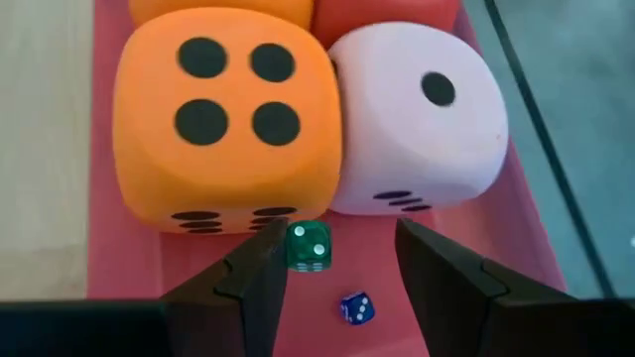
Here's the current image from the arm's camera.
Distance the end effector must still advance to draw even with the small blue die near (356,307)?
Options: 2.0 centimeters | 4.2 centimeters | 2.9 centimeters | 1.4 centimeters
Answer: 4.2 centimeters
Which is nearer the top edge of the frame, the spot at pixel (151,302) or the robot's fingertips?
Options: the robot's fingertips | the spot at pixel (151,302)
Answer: the robot's fingertips
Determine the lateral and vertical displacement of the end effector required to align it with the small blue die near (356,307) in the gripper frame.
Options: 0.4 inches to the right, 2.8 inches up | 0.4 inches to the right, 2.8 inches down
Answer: 0.4 inches to the right, 2.8 inches down
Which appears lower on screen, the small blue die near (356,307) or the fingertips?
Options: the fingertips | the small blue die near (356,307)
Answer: the small blue die near (356,307)
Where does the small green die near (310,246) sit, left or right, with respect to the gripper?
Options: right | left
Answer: left
